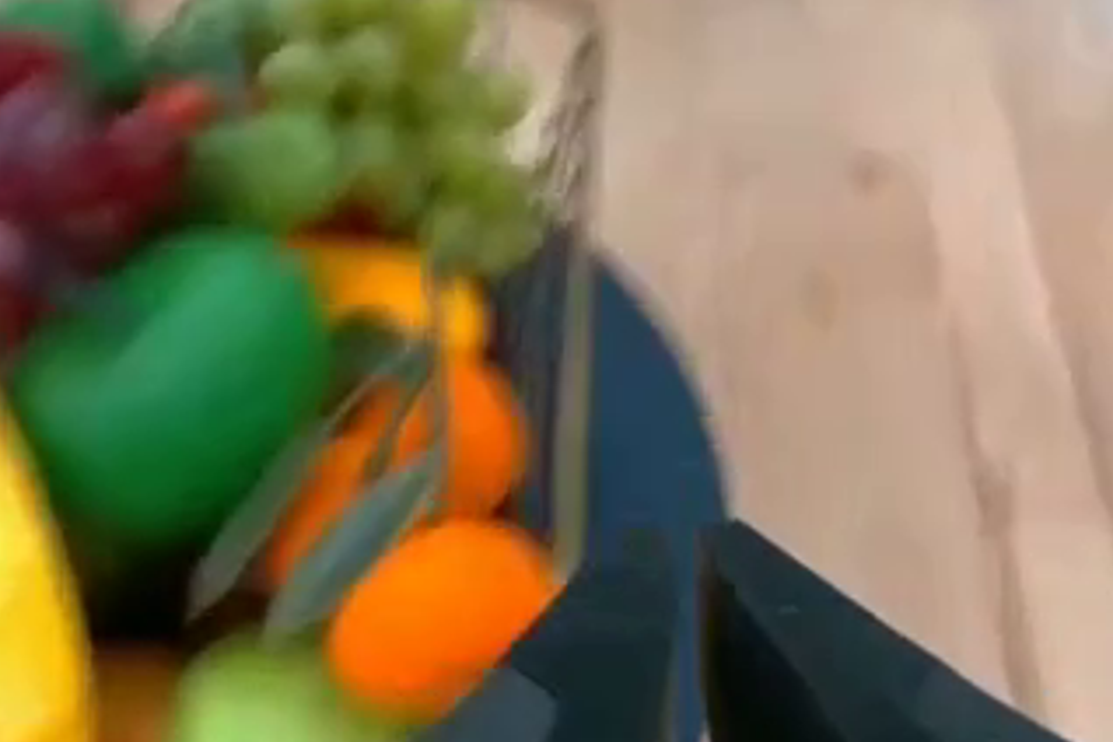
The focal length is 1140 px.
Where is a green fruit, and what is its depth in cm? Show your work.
Position in the image: (166, 393)
Edges: (50, 480), (314, 296)
Size in the image = sqrt((314 - 50)**2 + (480 - 296)**2) = 322 px
Actual size ~ 6.9 cm
Depth = focal length * actual size / size in the image = 1140 * 6.9 / 322 = 24.4 cm
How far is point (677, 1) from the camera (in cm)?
56.8
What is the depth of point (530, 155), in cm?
49.4
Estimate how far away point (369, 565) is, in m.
0.211
